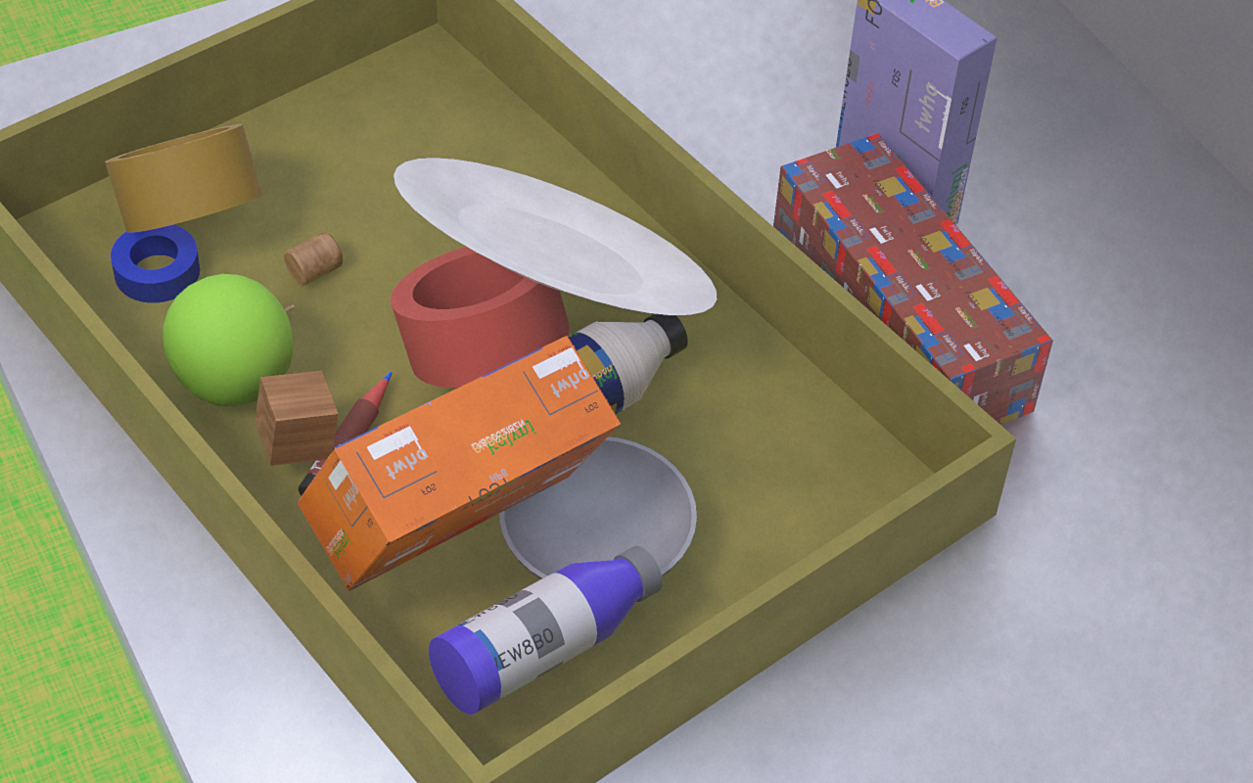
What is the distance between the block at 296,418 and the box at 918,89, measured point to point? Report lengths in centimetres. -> 46 cm.
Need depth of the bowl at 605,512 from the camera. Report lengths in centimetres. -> 139 cm.
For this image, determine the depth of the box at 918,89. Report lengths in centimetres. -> 148 cm.
